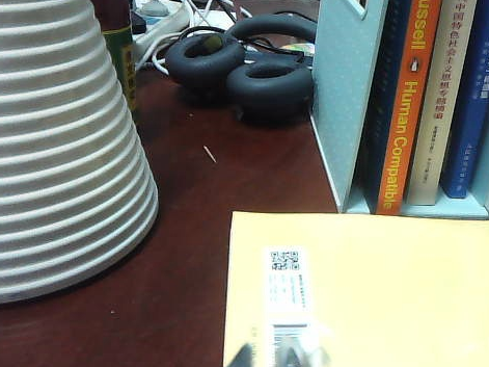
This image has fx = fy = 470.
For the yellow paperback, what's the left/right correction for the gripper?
Right: 6.6 cm
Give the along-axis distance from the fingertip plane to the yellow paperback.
12.2 cm
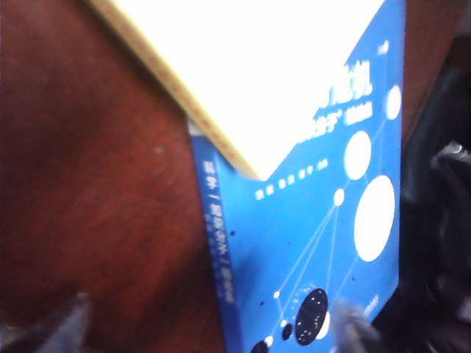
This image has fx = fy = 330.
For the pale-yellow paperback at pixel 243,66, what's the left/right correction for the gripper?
Right: 0.9 cm
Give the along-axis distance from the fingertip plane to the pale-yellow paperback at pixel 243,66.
4.4 cm
